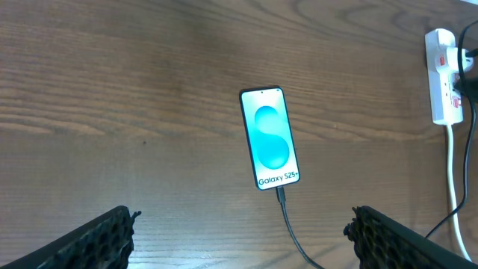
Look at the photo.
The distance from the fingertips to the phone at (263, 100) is 12.2 inches.
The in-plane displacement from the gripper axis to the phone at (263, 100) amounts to 1.4 inches to the right and 2.0 inches down.
